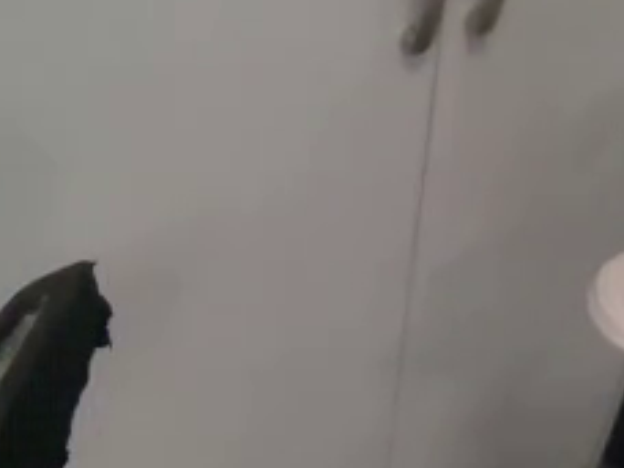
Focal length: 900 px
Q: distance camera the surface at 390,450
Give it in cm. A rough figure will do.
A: Its depth is about 40cm.
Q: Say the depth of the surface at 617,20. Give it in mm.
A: It's about 344mm away.
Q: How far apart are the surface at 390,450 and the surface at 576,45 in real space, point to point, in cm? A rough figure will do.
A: Roughly 19cm in a straight line.
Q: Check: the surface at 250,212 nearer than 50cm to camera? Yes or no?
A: yes
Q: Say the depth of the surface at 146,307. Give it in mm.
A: 264mm or so.
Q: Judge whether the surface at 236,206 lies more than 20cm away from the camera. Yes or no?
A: yes
